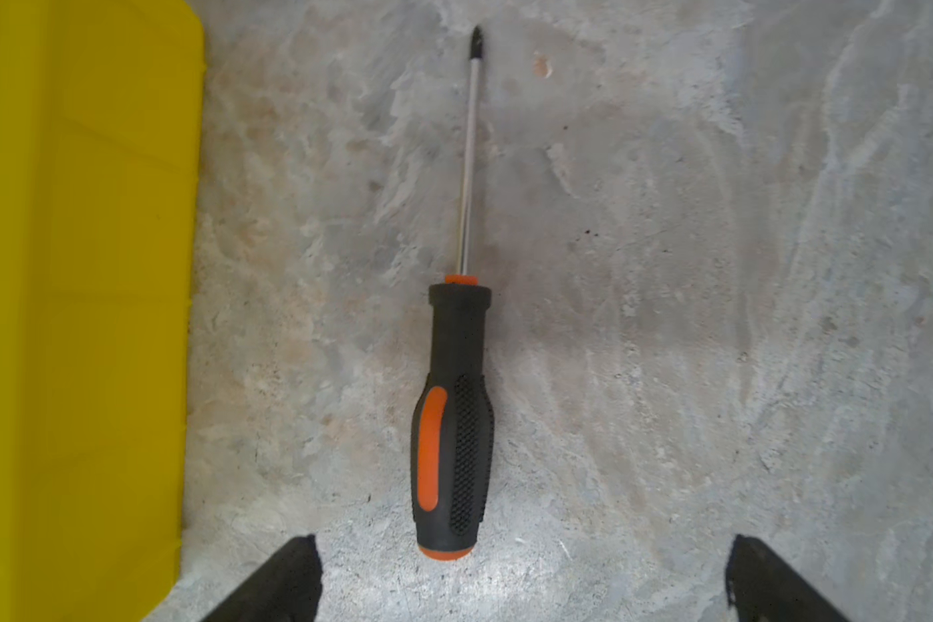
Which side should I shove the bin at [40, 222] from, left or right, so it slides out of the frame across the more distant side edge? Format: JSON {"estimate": "left"}
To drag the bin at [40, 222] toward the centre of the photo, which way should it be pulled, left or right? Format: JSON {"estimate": "right"}
